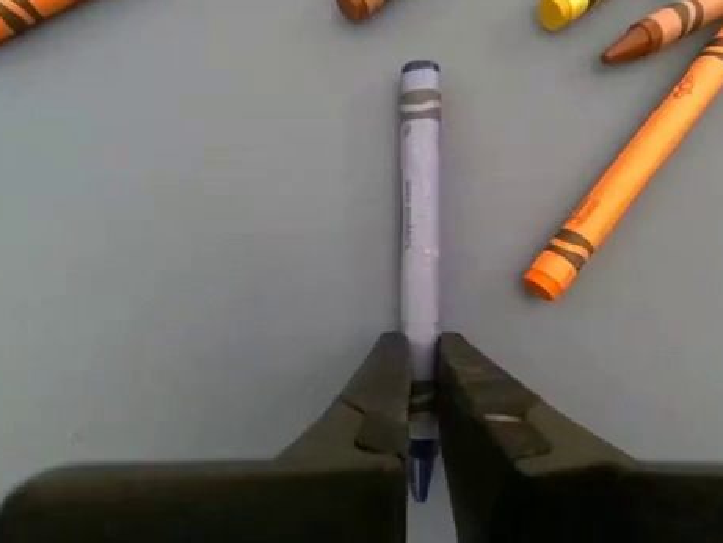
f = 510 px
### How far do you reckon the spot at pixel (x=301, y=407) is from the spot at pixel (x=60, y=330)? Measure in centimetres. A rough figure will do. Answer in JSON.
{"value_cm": 5}

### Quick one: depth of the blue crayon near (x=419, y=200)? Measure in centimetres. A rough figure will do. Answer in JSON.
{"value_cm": 10}

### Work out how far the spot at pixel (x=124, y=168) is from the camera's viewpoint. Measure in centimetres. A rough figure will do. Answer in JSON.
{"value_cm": 11}

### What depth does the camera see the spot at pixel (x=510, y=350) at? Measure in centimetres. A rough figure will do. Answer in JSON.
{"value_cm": 11}

